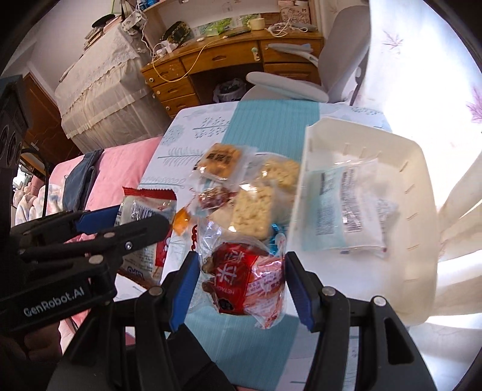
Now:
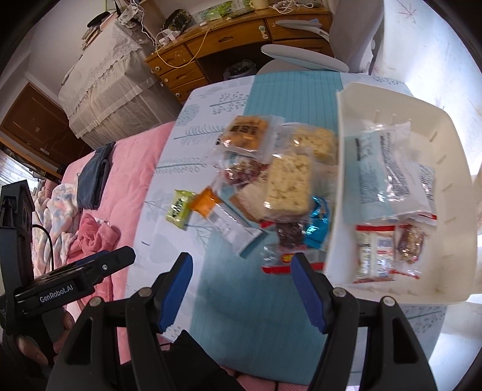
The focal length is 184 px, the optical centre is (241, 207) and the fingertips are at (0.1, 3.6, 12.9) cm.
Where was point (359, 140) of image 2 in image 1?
[324, 175]
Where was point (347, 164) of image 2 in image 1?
[310, 198]
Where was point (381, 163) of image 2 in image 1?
[339, 199]
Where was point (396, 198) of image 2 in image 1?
[349, 232]
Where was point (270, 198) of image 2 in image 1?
[234, 224]
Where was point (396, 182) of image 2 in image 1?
[351, 217]
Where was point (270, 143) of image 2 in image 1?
[241, 172]
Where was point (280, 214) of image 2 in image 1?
[242, 238]
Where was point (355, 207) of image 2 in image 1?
[311, 237]
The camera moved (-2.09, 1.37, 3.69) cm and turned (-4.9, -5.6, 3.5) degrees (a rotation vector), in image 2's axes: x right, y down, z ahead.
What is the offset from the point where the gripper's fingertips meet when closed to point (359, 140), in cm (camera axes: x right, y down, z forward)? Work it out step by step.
In image 1: (324, 175)
Lens distortion: too large to triangulate
Depth by eye ~ 23.1 cm
Right of the camera ~ 18.3 cm
Down from the camera ~ -10.4 cm
From the fingertips = (right, down, depth) - fingertips = (18.3, -10.4, 23.1) - (0.1, 3.6, 12.9) = (18.2, -14.0, 10.2) cm
If I closed now, would that point be between the fingertips? no
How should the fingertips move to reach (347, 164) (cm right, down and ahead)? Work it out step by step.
In image 1: (310, 198)
Lens distortion: too large to triangulate
Depth by eye ~ 24.1 cm
Right of the camera ~ 16.1 cm
Down from the camera ~ -6.4 cm
From the fingertips = (right, down, depth) - fingertips = (16.1, -6.4, 24.1) - (0.1, 3.6, 12.9) = (16.0, -10.0, 11.2) cm
If I closed now, would that point be between the fingertips? no
